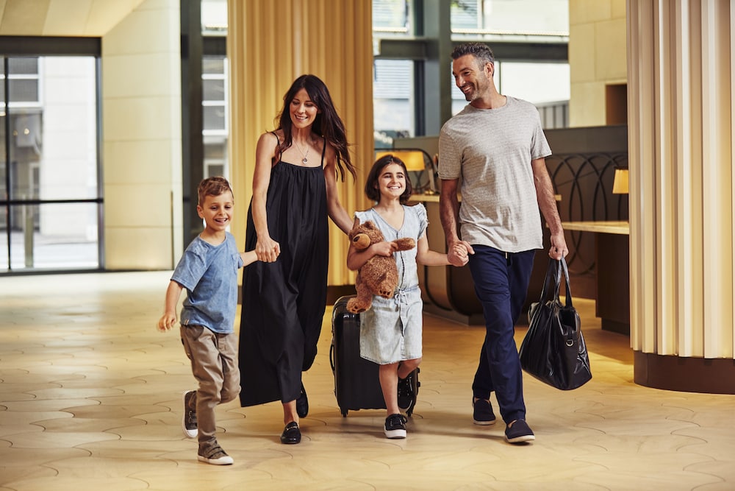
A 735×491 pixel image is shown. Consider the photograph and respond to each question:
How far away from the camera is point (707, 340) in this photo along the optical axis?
204 inches

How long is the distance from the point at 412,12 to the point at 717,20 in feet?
39.1

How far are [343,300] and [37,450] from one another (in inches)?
59.8

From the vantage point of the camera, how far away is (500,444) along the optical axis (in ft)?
13.7

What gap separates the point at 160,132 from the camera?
14734 mm

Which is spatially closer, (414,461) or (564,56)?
(414,461)

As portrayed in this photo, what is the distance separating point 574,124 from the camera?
14.0 meters

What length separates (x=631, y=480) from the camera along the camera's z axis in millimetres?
3596

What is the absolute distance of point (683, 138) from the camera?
17.0ft

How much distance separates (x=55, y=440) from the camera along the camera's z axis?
14.2ft

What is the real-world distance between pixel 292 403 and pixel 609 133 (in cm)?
730

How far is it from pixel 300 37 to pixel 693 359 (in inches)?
219

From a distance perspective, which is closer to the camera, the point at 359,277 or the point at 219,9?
the point at 359,277

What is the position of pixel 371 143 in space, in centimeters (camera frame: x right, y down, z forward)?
(4, -101, 999)

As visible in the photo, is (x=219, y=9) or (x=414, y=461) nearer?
(x=414, y=461)

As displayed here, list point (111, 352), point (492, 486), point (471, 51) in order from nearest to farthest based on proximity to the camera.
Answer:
1. point (492, 486)
2. point (471, 51)
3. point (111, 352)

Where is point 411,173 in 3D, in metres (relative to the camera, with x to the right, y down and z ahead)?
(0.62, -1.02, 14.38)

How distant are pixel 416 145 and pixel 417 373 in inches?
380

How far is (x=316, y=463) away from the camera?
12.7 ft

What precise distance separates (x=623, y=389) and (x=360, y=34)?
5.45 meters

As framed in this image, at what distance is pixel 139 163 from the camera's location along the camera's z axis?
14734 mm

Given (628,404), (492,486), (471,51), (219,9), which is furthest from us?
(219,9)

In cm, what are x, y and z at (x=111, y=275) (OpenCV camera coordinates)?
(-362, 43, 1430)
